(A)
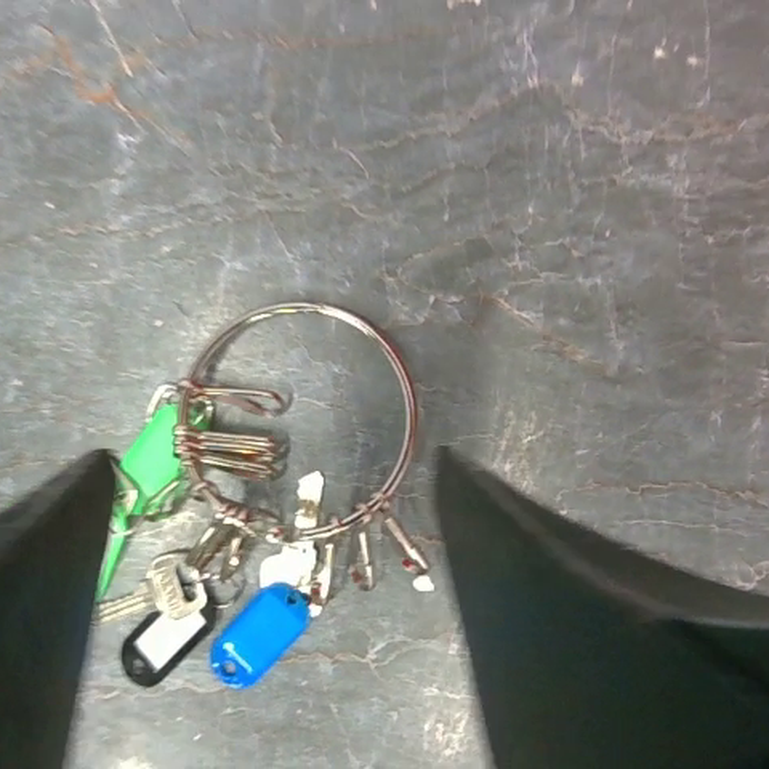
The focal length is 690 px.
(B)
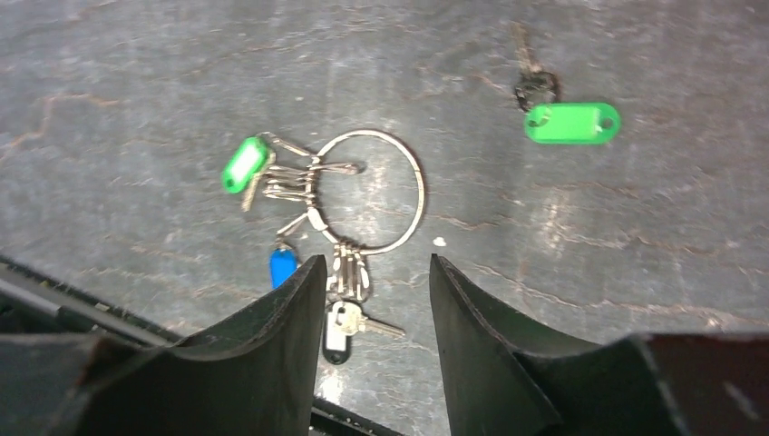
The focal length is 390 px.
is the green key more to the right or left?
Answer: left
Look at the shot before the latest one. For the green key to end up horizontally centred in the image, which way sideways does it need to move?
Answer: right
